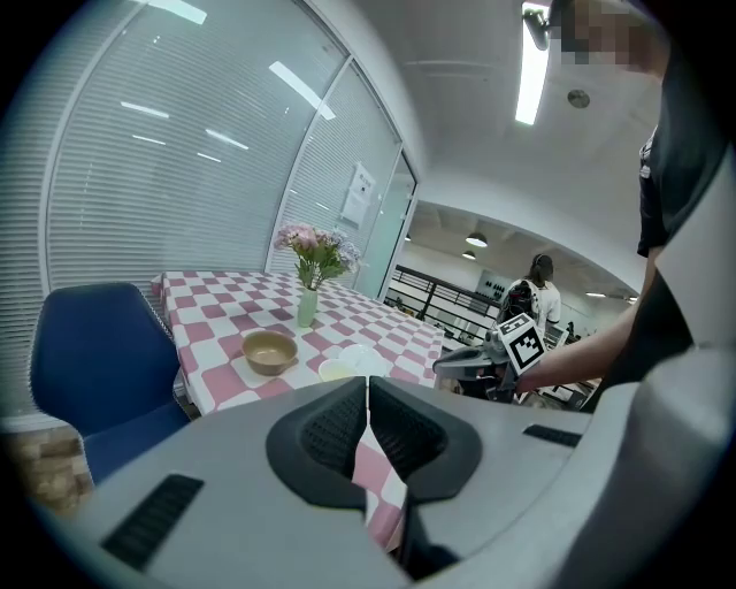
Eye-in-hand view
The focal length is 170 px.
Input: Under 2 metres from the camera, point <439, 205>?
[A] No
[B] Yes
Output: A
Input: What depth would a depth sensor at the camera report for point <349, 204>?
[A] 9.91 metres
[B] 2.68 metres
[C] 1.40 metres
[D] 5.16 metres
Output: C
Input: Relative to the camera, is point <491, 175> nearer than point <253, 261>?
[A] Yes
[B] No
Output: B
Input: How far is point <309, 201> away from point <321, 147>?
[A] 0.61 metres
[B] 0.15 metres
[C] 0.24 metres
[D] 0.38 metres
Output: D
